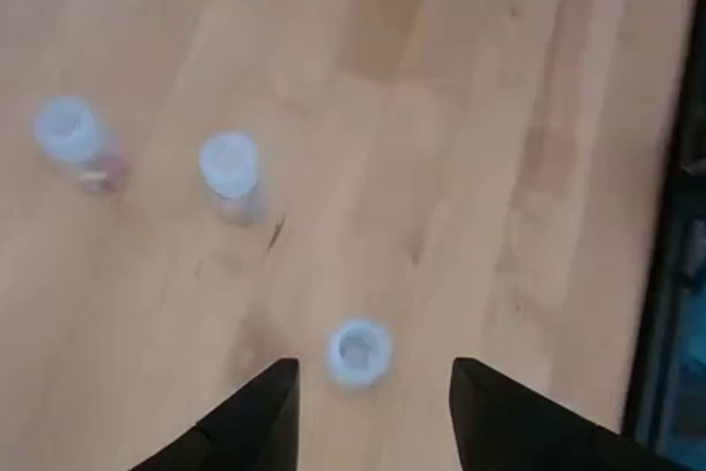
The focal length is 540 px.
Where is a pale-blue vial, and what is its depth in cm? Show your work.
Pixel: (361, 351)
Edges: (359, 319), (359, 388)
Span in pixels = 388 − 319 = 69 px
Real span ≈ 3.4 cm
Distance = focal length × real span ÷ span in pixels = 540 × 3.4 ÷ 69 = 26.6 cm
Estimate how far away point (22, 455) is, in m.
0.303
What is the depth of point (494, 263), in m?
0.345
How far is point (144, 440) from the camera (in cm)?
30.9
